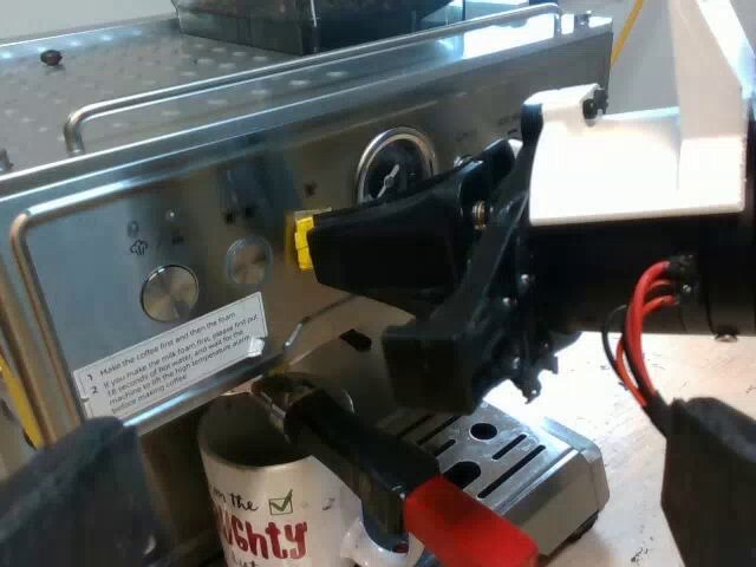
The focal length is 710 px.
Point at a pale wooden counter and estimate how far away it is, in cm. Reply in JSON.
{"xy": [614, 402], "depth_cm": 60.2}
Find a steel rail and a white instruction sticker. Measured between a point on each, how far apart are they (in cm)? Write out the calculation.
Steel rail: pixel (297, 64), depth ≈ 26.9 cm
White instruction sticker: pixel (171, 360), depth ≈ 24.3 cm
Offset in the image plane ≈ 11.5 cm
Depth offset = 26.9 - 24.3 = 2.6 cm
Distance = √(offset in the image plane² + depth offset²) = √(11.5² + 2.6²) = 11.8 cm
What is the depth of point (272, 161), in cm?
24.5
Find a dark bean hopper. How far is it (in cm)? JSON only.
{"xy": [272, 19], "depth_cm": 33.0}
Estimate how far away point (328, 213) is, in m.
0.260
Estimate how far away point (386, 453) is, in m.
0.271
